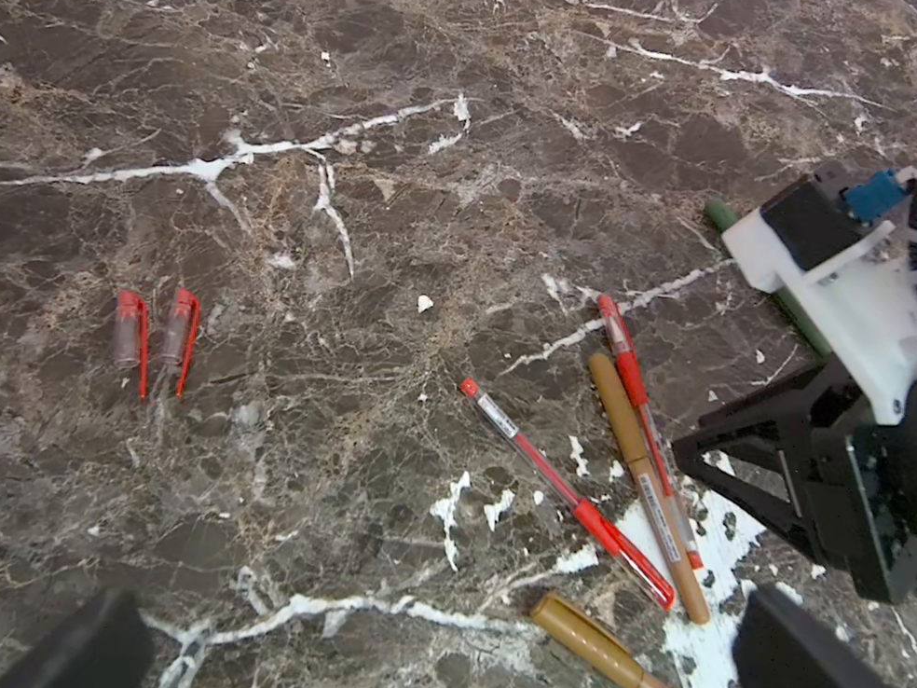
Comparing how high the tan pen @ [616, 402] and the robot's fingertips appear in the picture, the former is higher.
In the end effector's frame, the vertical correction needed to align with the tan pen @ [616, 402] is 13.9 centimetres down.
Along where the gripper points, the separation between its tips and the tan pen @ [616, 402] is 22.5 centimetres.
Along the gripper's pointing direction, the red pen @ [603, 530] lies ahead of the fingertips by 17.0 centimetres.
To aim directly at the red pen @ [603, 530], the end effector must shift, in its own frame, down.
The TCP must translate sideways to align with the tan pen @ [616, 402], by 10.8 centimetres right.
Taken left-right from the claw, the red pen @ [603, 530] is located 9.1 centimetres right.
